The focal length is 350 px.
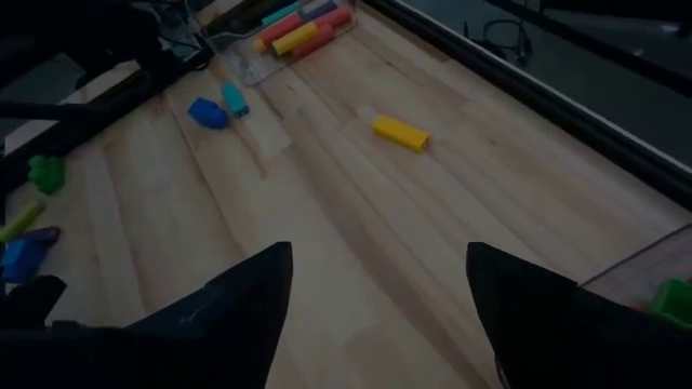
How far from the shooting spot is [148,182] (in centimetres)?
54.5

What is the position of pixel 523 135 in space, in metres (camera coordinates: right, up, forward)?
(0.204, 0.070, 0.410)

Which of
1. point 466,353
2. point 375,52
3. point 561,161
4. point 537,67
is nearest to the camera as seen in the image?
point 466,353

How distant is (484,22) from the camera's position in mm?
1710

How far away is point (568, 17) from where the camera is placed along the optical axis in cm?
156.6

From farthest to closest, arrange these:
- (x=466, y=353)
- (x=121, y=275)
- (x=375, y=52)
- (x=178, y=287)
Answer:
1. (x=375, y=52)
2. (x=121, y=275)
3. (x=178, y=287)
4. (x=466, y=353)

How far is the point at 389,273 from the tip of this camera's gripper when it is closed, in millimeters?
273

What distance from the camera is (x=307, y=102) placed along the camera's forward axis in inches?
21.05

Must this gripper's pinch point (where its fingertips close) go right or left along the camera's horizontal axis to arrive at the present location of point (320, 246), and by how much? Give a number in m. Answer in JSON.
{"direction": "left", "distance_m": 0.043}

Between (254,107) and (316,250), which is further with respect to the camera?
(254,107)

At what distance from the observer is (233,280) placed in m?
0.077

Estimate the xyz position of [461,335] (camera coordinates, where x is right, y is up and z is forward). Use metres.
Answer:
(0.104, -0.130, 0.327)

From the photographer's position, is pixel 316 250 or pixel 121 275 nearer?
pixel 316 250

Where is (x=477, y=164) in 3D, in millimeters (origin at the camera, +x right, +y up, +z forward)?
(148, 36, 407)

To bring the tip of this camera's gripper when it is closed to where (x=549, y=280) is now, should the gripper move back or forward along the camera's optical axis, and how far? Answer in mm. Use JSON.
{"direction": "back", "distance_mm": 30}

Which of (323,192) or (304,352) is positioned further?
(323,192)

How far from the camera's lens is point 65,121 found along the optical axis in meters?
0.653

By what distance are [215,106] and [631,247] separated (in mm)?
555

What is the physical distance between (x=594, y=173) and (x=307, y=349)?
1.145ft

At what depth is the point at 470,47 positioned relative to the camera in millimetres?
485

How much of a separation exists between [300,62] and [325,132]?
169 mm

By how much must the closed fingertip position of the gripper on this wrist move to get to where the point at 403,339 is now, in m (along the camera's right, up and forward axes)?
(0.042, -0.120, 0.229)

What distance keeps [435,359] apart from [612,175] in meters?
0.260

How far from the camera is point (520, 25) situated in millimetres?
1636

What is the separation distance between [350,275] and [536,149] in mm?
252

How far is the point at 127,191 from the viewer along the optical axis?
0.547 meters

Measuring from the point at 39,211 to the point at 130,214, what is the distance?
0.196 meters
